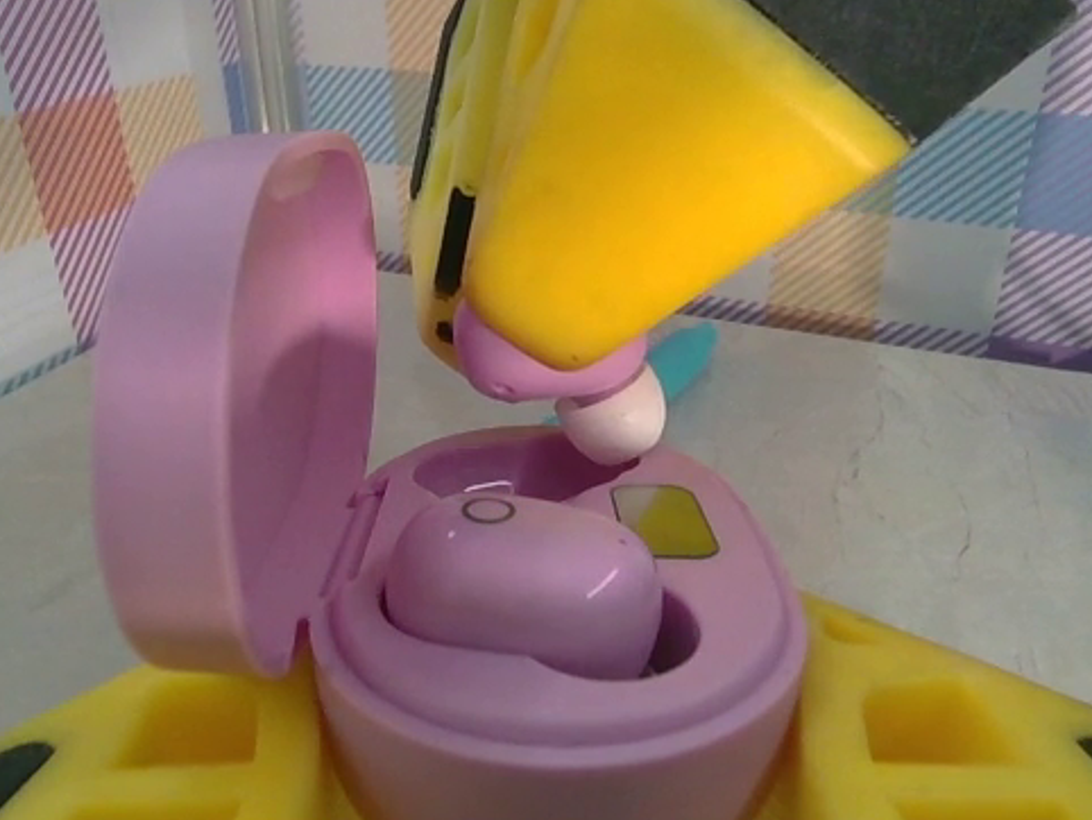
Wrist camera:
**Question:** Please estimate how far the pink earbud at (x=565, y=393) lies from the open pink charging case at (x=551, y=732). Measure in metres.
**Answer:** 0.042 metres

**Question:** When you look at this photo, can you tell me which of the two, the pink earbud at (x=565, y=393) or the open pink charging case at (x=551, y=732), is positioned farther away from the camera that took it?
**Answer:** The pink earbud

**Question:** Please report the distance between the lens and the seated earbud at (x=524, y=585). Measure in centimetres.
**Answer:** 6.2 centimetres

